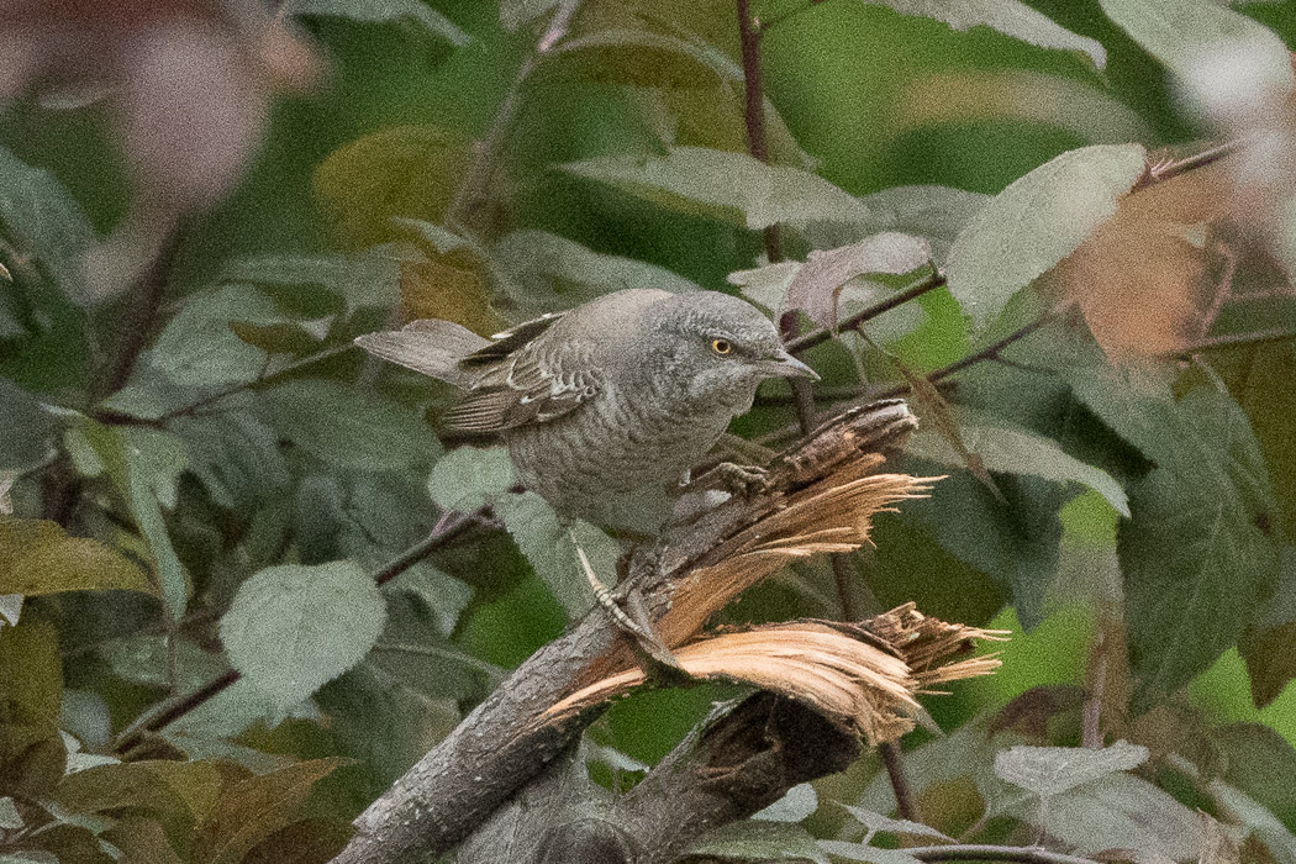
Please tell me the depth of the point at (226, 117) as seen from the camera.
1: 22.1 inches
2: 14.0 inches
1: 22.1 inches
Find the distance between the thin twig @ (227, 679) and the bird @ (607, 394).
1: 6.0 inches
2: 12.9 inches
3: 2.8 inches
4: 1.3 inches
1: 6.0 inches
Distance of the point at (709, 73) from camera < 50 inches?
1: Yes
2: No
1: Yes
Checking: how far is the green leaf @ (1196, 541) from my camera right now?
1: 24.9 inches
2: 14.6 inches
1: 24.9 inches
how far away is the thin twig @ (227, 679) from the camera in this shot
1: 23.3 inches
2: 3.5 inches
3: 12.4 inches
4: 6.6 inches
1: 23.3 inches
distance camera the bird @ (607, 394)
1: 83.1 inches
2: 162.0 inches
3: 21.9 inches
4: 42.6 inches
3: 21.9 inches
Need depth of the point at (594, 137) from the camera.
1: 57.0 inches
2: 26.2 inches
2: 26.2 inches
